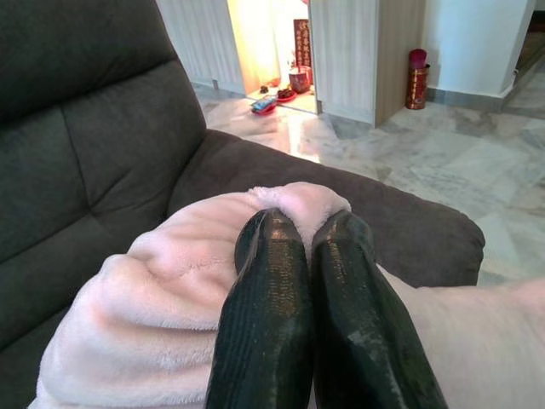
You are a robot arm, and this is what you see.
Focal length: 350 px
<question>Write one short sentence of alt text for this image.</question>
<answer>A robot gripper reaches over a soft pink cloth on a dark grey sofa, with a small lit altar at floor level in the background.</answer>
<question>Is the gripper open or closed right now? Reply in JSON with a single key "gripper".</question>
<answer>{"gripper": "closed"}</answer>
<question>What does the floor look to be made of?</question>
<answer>Polished marble or marble-look tile</answer>
<question>How far away does the pink plush near column 169, row 273 sit from the point where this was shot?</question>
<answer>9.6 centimeters</answer>
<question>Checking: how far is the spot at column 195, row 342 from my camera right now?</question>
<answer>8.4 centimeters</answer>
<question>For this image, determine the depth of the spot at column 463, row 270.</question>
<answer>45.3 centimeters</answer>
